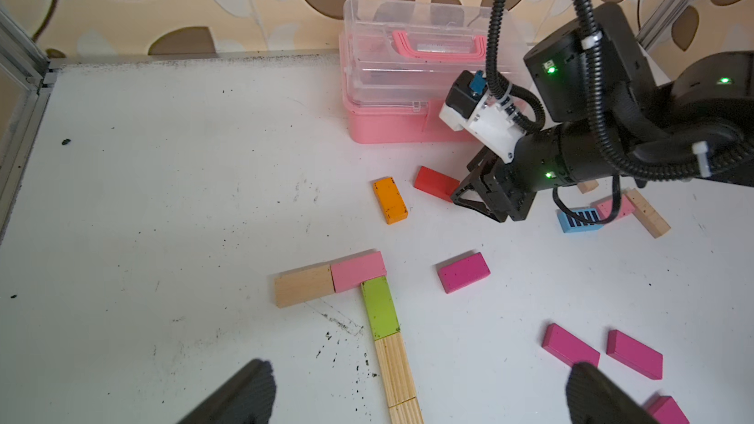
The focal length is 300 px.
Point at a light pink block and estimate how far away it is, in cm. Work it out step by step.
Pixel: (358, 270)
Endpoints: (332, 280), (383, 261)
Size in pixels = √((383 − 332)² + (280 − 261)²) = 54 px
Physical size ≈ 6.0 cm
Distance = focal length × physical size ÷ size in pixels = 300 × 6.0 ÷ 54 = 33.3 cm
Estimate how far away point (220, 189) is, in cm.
38.2
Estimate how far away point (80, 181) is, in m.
0.36
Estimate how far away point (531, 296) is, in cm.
38.2
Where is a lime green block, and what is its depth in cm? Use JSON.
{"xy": [380, 308], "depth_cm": 33.2}
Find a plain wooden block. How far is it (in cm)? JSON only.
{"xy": [303, 285], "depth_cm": 33.0}
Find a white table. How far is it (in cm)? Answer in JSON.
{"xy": [152, 168], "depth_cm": 38.0}
